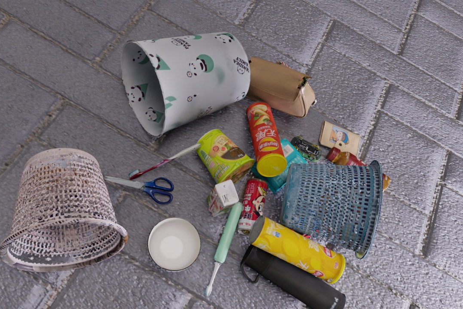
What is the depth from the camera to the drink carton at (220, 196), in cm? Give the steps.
Edges: (207, 203), (236, 192)
Real size across the line of sight ≈ 7.3 cm
Size in the image = √((236 − 207)² + (203 − 192)²) = 31 px
Focal length ≈ 390 px
Distance = focal length × real size / size in the image = 390 × 7.3 / 31 = 91.8 cm
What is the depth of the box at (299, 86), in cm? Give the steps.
Edges: (280, 60), (316, 103)
Real size across the line of sight ≈ 15.9 cm
Size in the image = √((316 − 280)² + (103 − 60)²) = 56 px
Distance = focal length × real size / size in the image = 390 × 15.9 / 56 = 110.7 cm
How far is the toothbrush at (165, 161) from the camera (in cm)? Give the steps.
Edges: (129, 177), (199, 143)
Real size across the line of sight ≈ 18.6 cm
Size in the image = √((199 − 129)² + (177 − 143)²) = 78 px
Distance = focal length × real size / size in the image = 390 × 18.6 / 78 = 93.0 cm
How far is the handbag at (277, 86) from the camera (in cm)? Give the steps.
Edges: (250, 76), (316, 101)
Real size across the line of sight ≈ 18.8 cm
Size in the image = √((316 − 250)² + (101 − 76)²) = 71 px
Distance = focal length × real size / size in the image = 390 × 18.8 / 71 = 103.3 cm
